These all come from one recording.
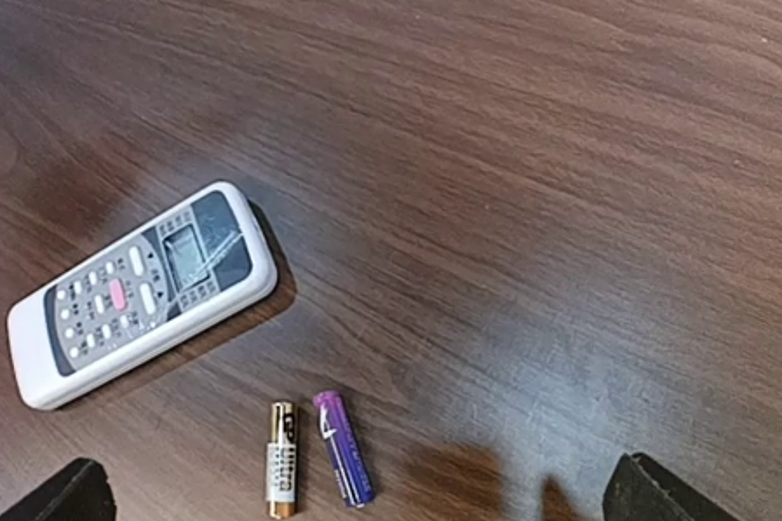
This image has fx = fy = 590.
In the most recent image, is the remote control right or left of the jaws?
left

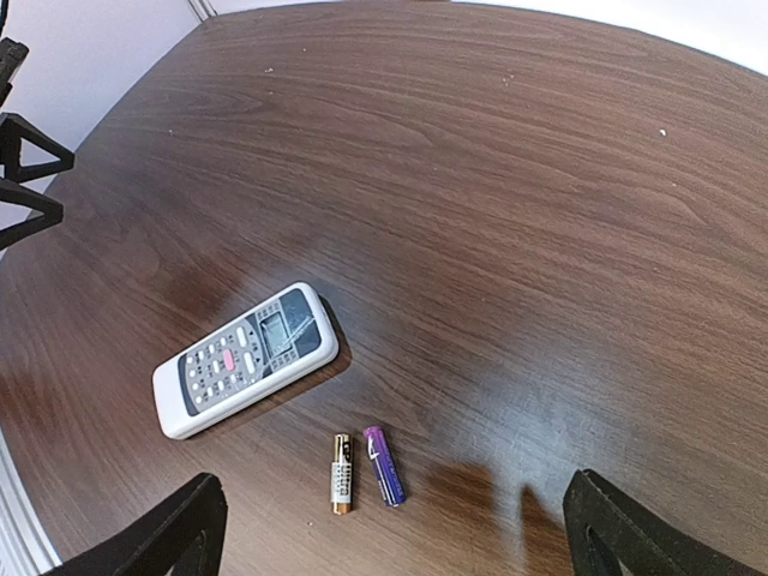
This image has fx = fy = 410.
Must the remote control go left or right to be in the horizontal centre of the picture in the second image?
right

